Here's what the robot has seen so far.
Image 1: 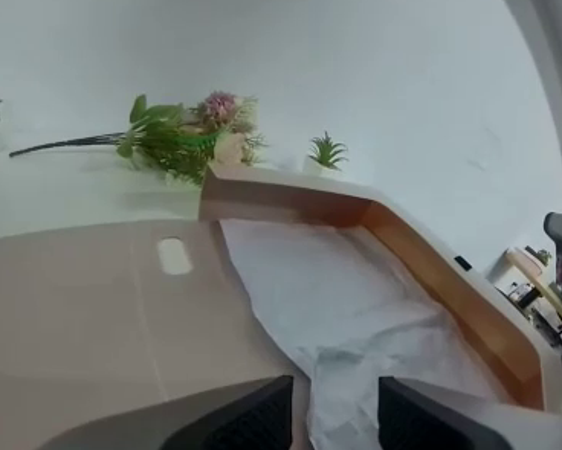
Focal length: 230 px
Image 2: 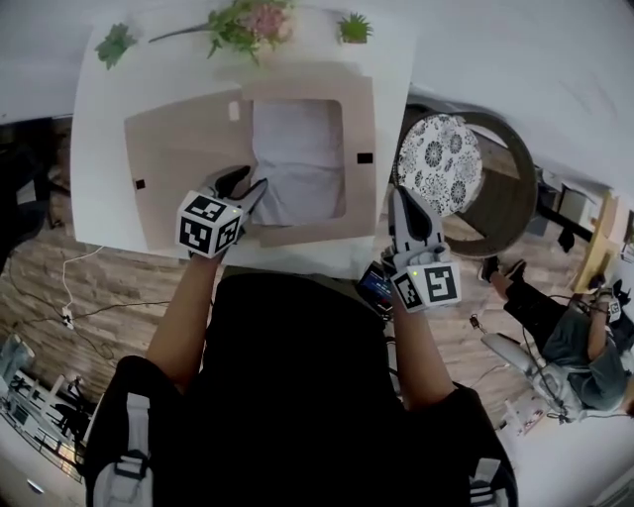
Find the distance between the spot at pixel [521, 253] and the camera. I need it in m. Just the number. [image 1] 0.942
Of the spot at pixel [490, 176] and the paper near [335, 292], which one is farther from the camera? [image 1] spot at pixel [490, 176]
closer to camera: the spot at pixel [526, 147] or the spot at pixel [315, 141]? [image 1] spot at pixel [315, 141]
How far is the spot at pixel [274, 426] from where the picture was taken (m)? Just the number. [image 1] 0.080
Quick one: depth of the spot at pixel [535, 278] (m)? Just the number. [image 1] 0.810
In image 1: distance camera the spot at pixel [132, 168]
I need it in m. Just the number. 0.256
